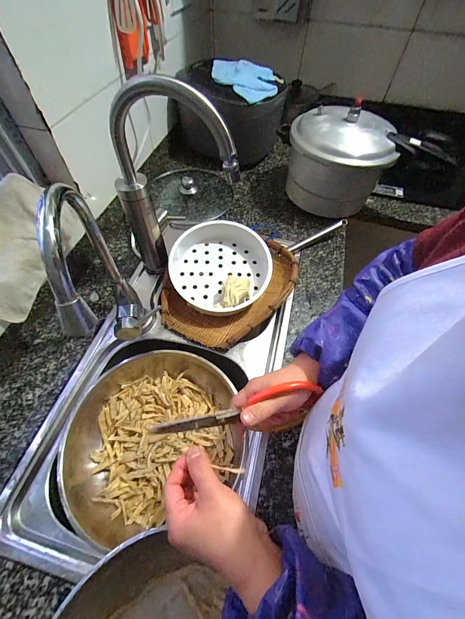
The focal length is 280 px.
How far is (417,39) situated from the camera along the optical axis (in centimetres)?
89.2

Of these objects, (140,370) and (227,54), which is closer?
(140,370)

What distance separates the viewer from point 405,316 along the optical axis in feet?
0.621

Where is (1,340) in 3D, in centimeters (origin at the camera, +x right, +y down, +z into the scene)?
(-41.0, 5.4, 49.1)

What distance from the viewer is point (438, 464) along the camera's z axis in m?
0.134

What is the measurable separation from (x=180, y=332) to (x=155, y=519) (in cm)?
31.8

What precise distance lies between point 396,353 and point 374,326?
4.0 cm

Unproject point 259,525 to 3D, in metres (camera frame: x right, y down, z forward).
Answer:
(0.026, 0.205, 0.268)

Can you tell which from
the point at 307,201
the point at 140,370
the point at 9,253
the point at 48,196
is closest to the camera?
the point at 48,196

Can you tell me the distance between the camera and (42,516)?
1.345 feet

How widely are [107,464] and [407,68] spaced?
1478 mm

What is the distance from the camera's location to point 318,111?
669 mm

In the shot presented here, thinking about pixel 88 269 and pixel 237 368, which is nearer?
pixel 237 368

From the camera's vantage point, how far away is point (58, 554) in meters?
0.386

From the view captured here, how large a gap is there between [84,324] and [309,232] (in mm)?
631

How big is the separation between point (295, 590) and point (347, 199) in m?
0.762

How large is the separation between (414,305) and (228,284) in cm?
43.4

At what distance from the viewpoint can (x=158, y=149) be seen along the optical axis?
0.869 meters

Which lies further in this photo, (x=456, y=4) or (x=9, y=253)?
(x=456, y=4)

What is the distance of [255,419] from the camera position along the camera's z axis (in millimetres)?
320

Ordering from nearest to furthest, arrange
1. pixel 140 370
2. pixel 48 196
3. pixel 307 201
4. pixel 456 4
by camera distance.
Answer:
1. pixel 48 196
2. pixel 140 370
3. pixel 307 201
4. pixel 456 4

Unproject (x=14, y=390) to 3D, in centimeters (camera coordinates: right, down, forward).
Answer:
(-39.4, 14.5, 50.3)

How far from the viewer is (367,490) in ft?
0.535
